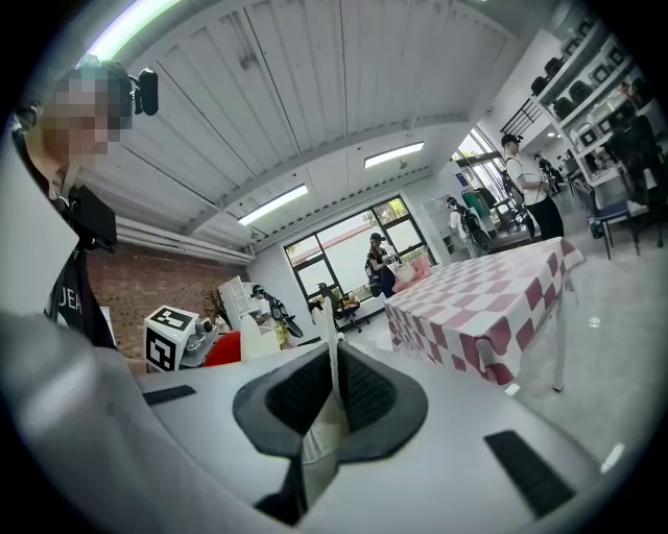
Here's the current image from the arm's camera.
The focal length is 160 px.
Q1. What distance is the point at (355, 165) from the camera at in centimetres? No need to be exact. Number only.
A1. 273

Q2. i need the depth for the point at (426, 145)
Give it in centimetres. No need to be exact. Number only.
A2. 276

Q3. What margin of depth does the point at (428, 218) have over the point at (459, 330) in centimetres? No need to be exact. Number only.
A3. 304

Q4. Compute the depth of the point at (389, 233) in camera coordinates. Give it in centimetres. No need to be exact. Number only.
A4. 412

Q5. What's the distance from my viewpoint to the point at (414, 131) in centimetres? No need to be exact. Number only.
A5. 224

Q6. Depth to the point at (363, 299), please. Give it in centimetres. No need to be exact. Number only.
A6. 388

